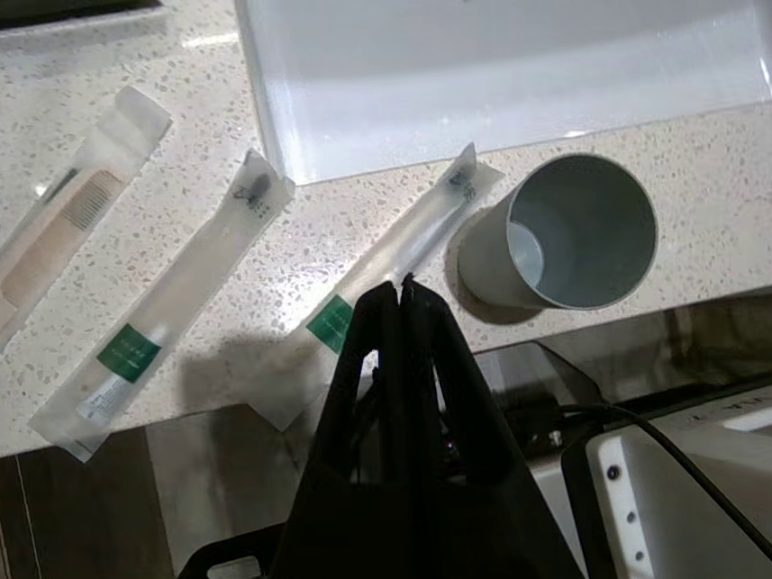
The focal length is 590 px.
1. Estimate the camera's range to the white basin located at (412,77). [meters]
about 0.53 meters
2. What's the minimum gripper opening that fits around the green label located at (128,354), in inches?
about 1 inch
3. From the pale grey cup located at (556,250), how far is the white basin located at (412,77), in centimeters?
about 25 centimeters
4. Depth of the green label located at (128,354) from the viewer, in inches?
about 14 inches
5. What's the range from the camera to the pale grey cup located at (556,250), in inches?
about 15 inches
